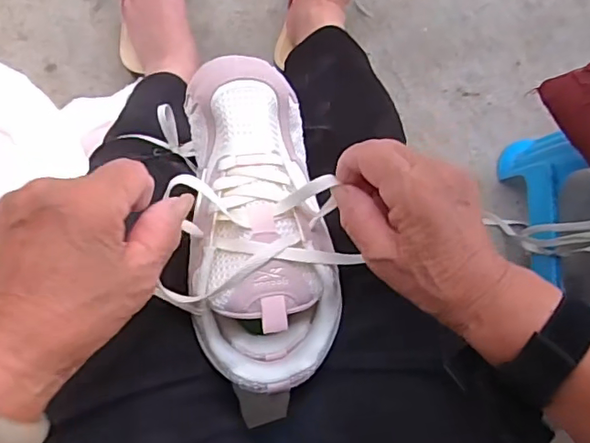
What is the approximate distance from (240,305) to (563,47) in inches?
27.37

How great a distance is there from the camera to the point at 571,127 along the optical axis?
0.534 meters

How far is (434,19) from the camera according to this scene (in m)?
0.789

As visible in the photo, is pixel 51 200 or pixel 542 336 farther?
pixel 542 336

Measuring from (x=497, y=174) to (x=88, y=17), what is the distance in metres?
0.612

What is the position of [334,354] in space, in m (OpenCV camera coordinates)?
(0.027, 0.092, 0.374)

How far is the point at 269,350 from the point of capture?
0.376 meters

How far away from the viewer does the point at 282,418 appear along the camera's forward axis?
0.426 m

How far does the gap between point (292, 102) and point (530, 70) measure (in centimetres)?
53.6

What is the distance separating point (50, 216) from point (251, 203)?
14.5 cm

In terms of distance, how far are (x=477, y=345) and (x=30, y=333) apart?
8.56 inches

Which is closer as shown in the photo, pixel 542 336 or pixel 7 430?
pixel 7 430

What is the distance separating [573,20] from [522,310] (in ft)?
2.297

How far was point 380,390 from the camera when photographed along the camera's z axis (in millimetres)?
357

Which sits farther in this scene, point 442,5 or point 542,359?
point 442,5

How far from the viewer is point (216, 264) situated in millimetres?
342

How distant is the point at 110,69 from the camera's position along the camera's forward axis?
0.732 meters

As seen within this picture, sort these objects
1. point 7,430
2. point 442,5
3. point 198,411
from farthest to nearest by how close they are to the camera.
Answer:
point 442,5 > point 198,411 > point 7,430

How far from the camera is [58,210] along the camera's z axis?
224 millimetres

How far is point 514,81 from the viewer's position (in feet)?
2.574

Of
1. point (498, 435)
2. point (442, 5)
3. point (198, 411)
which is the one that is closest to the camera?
point (498, 435)

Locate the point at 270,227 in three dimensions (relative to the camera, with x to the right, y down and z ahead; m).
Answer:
(-0.016, 0.004, 0.347)

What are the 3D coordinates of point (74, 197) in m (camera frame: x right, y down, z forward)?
(-0.092, -0.010, 0.228)
